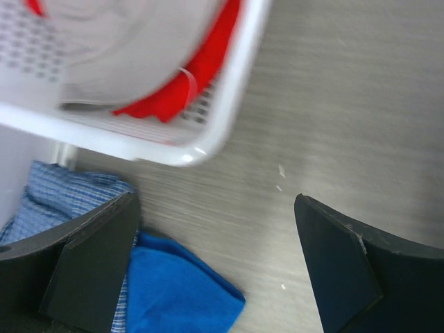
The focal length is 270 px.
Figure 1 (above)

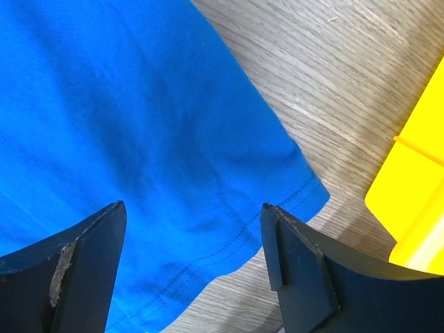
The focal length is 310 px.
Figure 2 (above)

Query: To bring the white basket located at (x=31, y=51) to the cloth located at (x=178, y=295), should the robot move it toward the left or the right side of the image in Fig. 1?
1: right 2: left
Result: 1: right
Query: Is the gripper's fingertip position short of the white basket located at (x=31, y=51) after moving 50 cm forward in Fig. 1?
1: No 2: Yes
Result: 1: No
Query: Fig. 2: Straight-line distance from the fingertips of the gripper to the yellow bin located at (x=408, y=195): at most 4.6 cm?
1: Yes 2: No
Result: 2: No
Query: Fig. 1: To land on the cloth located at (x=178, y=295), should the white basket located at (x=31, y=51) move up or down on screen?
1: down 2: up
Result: 1: down
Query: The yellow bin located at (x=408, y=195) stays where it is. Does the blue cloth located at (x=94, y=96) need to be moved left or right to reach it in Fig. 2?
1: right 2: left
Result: 1: right
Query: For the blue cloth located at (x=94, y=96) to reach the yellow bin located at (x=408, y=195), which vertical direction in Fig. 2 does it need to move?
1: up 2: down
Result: 2: down
